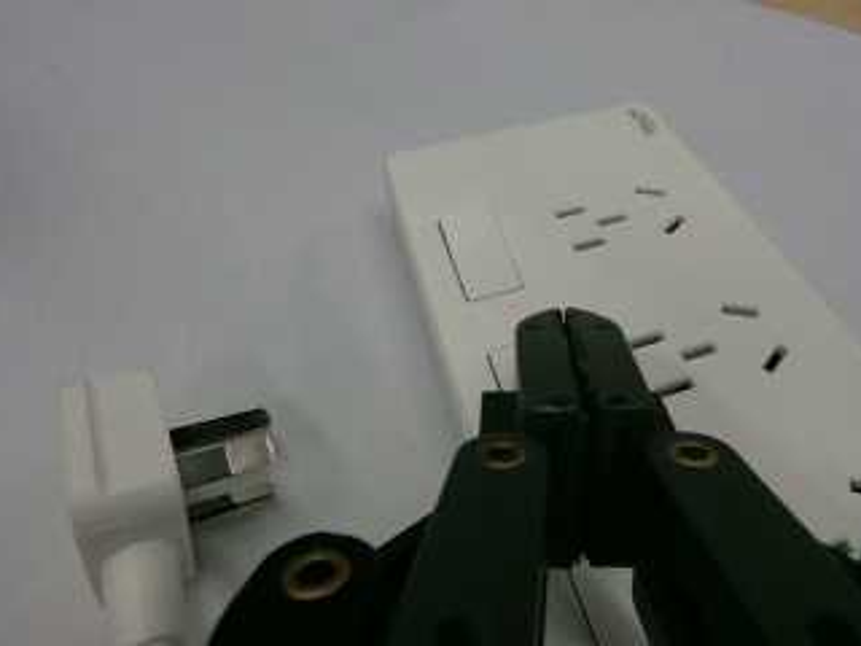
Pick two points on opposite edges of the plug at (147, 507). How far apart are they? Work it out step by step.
Real size: about 4.0 cm
Opposite edges: (70, 515), (271, 496)
Apparent size = sqrt((271 - 70)^2 + (515 - 496)^2) = 202 px
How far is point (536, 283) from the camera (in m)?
0.136
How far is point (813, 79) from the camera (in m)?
0.236
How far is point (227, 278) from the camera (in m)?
0.174
